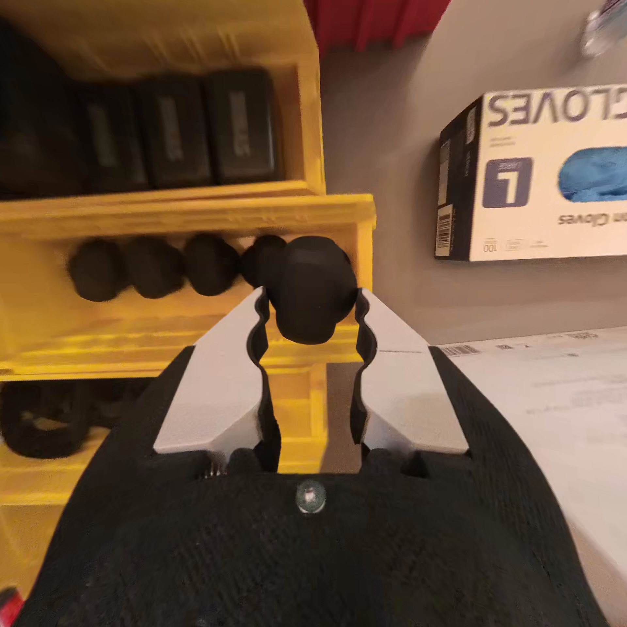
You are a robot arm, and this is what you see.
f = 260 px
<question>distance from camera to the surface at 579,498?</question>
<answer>around 4.3 in</answer>
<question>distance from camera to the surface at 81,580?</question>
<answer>around 1.7 in</answer>
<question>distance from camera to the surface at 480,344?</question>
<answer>around 10.6 in</answer>
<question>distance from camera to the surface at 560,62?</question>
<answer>around 8.8 in</answer>
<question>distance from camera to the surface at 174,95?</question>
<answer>around 7.1 in</answer>
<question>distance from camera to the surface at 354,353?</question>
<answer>around 7.0 in</answer>
